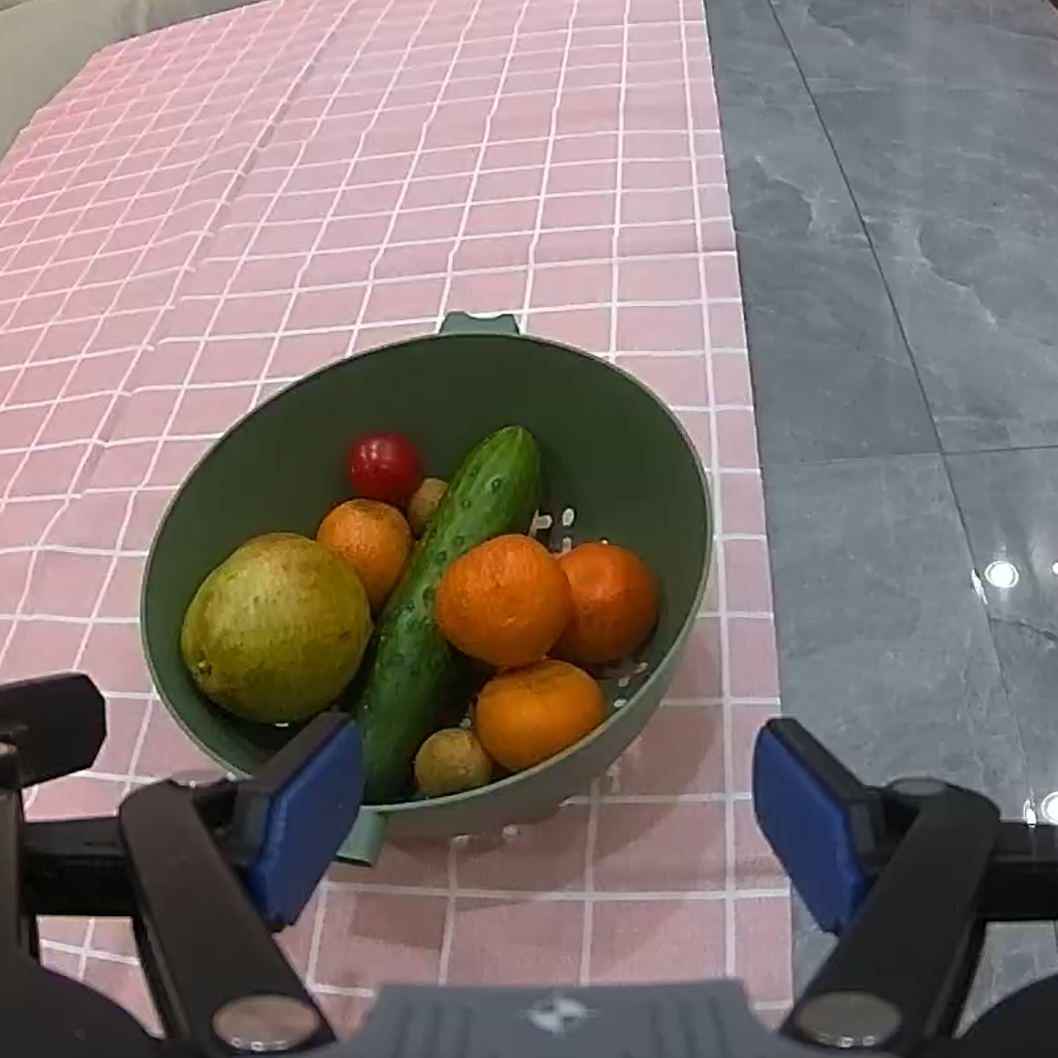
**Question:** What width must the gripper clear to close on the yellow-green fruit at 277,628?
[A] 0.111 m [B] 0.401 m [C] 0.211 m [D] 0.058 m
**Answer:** [D] 0.058 m

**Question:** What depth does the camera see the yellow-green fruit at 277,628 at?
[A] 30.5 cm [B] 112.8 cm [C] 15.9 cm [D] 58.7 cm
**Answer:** [A] 30.5 cm

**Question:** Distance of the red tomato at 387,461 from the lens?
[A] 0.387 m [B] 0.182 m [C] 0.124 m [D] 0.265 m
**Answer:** [A] 0.387 m

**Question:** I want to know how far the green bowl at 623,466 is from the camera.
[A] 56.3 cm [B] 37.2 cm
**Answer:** [B] 37.2 cm

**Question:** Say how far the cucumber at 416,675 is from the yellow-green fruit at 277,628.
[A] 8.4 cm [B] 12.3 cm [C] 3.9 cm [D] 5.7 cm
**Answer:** [D] 5.7 cm

